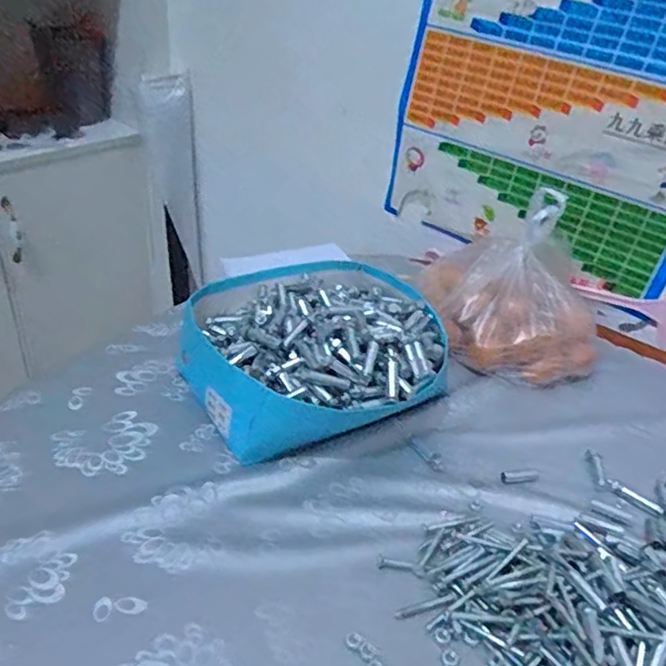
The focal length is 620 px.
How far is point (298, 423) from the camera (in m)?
0.668
